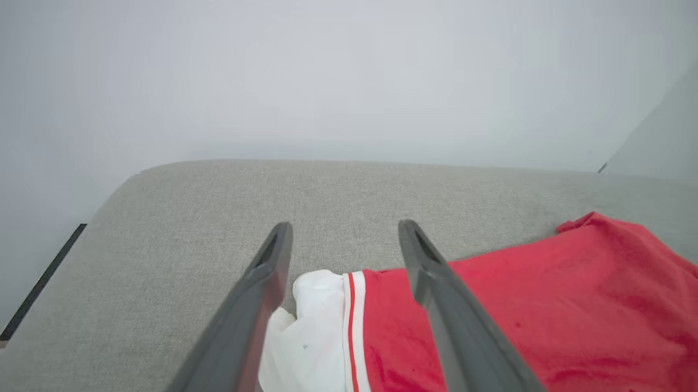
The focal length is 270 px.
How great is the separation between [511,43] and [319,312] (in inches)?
21.07

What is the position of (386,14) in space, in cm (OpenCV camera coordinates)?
(5.9, -29.9, 40.3)

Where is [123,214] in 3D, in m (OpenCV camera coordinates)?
(-0.280, 0.008, 0.323)

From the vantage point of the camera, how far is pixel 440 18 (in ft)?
1.356

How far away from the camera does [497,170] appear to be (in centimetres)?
45.8

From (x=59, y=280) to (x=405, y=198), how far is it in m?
0.399

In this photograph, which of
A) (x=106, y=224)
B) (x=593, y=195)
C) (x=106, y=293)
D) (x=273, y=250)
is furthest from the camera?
(x=593, y=195)

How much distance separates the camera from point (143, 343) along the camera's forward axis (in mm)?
214

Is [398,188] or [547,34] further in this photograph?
[547,34]

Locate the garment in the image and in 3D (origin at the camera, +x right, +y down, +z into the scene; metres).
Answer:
(545, 305), at (0.194, 0.095, 0.256)

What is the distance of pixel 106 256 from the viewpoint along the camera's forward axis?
27.7 cm

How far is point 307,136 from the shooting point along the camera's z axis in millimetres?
533

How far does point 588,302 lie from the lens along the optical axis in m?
0.261

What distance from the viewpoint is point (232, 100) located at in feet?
1.550

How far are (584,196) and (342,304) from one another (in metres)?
0.446

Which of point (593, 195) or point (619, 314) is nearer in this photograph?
point (619, 314)

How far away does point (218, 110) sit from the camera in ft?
1.580

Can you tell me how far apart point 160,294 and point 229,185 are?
6.49 inches
